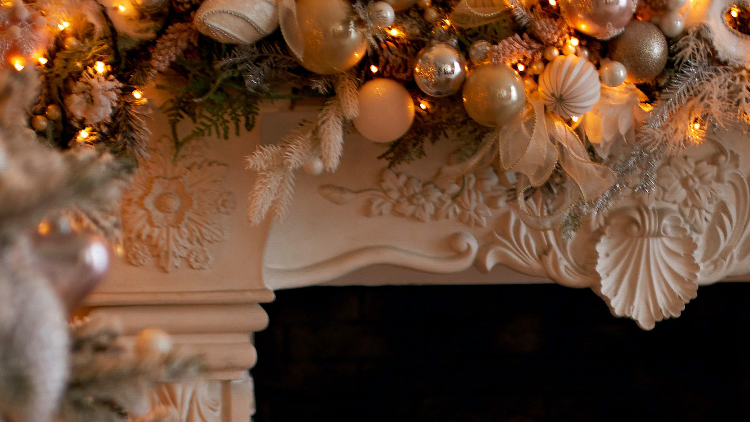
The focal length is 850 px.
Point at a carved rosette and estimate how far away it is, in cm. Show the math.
Position in the image: (176, 208)
Edges: (156, 264), (200, 141)
Span in pixels = sqrt((200 - 156)^2 + (264 - 141)^2) = 131 px
True span ≈ 17.8 cm
Distance = focal length * true span / span in pixels = 850 * 17.8 / 131 = 115.5 cm
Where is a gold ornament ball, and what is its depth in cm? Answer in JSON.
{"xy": [329, 32], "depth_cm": 97.9}
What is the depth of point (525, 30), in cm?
106.3
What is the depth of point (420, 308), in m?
1.582
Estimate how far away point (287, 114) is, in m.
1.168
